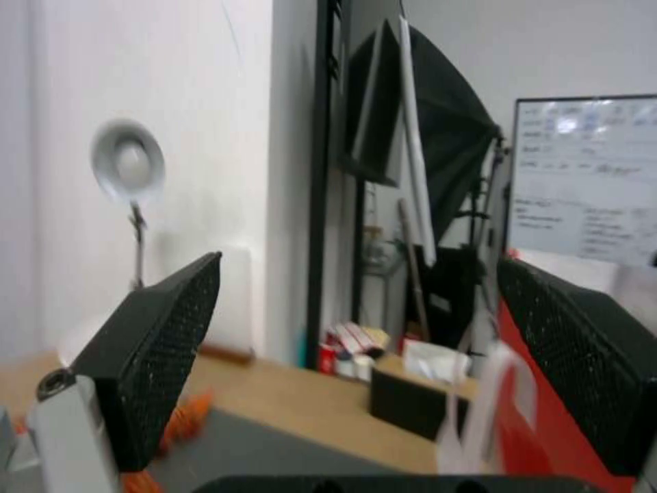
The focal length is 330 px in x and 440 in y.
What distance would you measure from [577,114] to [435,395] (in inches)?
85.41

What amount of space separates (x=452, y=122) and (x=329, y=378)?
877mm

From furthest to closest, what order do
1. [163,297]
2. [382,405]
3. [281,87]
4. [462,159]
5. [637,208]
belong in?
[637,208], [462,159], [281,87], [382,405], [163,297]

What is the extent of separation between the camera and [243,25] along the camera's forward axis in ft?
2.74

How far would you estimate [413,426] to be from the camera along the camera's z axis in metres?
0.64

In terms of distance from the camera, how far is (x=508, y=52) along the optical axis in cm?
232.5

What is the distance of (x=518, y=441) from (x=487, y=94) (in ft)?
8.45

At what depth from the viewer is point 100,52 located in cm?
99.8

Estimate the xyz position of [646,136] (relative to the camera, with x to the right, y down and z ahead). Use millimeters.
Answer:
(1903, -511, 1965)

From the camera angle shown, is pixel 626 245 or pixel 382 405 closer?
pixel 382 405

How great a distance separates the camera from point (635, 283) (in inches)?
13.19

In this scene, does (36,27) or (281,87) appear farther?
(36,27)

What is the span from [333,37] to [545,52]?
2.05 meters

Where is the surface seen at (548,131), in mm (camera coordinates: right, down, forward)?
(1423, -573, 2124)

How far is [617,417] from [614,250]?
8.638 ft

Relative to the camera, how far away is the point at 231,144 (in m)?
0.88

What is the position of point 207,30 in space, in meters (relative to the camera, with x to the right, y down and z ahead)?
(-0.318, -0.435, 0.871)

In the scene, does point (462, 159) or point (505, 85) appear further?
point (505, 85)

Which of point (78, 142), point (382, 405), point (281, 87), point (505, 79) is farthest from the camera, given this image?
point (505, 79)

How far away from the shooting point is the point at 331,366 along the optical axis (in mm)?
1157

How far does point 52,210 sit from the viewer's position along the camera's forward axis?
112.9cm

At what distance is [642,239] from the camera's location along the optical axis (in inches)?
79.01

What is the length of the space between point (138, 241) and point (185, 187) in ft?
0.54
